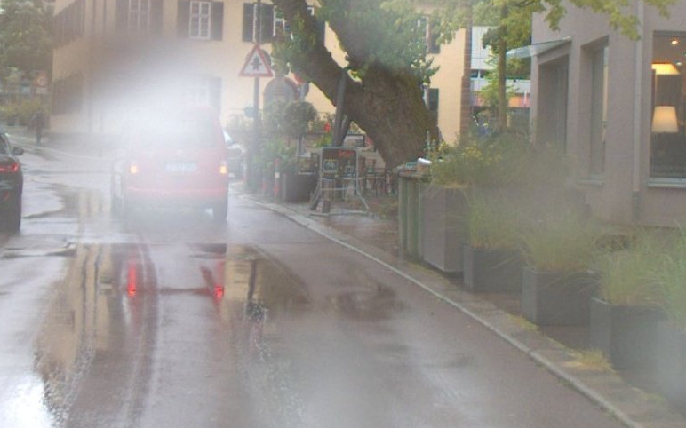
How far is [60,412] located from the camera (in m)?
7.84

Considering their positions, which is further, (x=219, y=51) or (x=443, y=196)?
(x=219, y=51)

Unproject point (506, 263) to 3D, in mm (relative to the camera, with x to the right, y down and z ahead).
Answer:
(1557, 441, 13747)

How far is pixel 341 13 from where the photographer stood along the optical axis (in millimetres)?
23800

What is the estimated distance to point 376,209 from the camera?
1011 inches

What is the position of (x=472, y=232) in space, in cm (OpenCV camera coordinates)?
(130, 17, 1453)

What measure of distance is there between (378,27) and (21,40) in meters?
55.5

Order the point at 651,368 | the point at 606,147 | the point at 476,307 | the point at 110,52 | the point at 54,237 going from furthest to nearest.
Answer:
the point at 110,52
the point at 606,147
the point at 54,237
the point at 476,307
the point at 651,368

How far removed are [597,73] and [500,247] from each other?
44.6 ft

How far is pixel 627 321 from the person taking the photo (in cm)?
926

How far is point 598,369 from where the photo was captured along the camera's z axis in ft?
30.0

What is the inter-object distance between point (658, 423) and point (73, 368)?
381 cm

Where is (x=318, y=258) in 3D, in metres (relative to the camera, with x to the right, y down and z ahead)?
(-0.29, 0.51, 17.10)

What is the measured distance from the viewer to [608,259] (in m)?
9.62

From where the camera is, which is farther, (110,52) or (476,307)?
(110,52)

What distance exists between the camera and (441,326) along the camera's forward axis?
11337 mm

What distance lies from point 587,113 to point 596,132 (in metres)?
0.38

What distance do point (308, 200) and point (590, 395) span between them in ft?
64.2

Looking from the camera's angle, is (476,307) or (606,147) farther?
(606,147)

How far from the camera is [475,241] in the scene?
46.3 ft

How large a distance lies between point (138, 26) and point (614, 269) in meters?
52.2

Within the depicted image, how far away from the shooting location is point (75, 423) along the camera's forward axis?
7494 mm

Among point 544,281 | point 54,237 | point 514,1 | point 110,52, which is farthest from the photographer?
point 110,52
